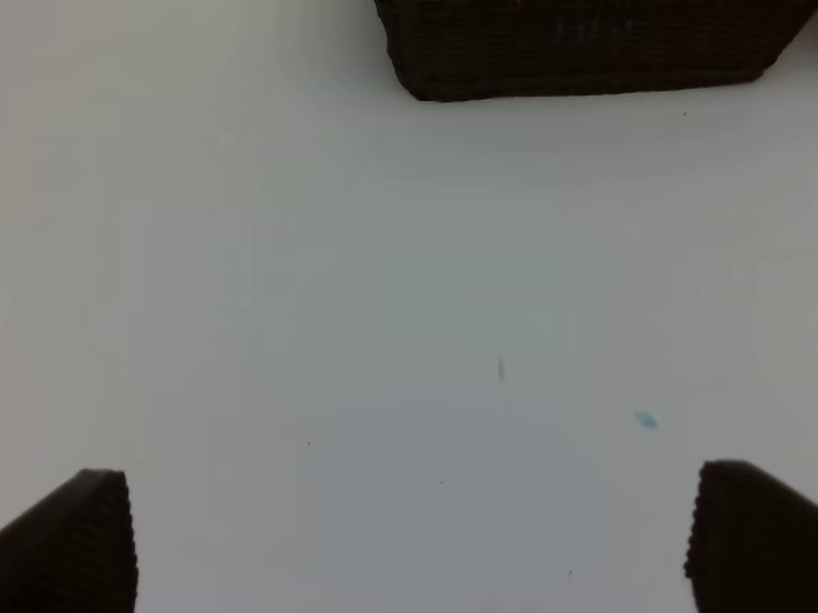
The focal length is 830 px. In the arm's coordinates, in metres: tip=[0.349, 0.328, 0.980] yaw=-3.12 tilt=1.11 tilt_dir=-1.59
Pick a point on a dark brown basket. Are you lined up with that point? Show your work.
Dark brown basket: pixel (600, 40)
Where the gripper would land if lowered vertically: below the picture
Offset right in the picture: about 0.142 m
Offset up in the picture: about 0.380 m
Picture right, in the arm's axes = (cos(yaw), sin(yaw)) = (cos(-3.12), sin(-3.12)) = (-1.000, -0.022)
Picture up, in the arm's axes = (-sin(yaw), cos(yaw)) = (0.022, -1.000)
Move = offset right * picture right + offset up * picture up = 0.142 * (-1.000, -0.022) + 0.380 * (0.022, -1.000) = (-0.134, -0.383) m
Target = tip + move = (0.349, 0.328) + (-0.134, -0.383) = (0.215, -0.055) m
Length of the move = sqrt((-0.134)^2 + (-0.383)^2) = 0.406 m
Lined up (within 0.02 m)? 0.406 >= 0.02, so no
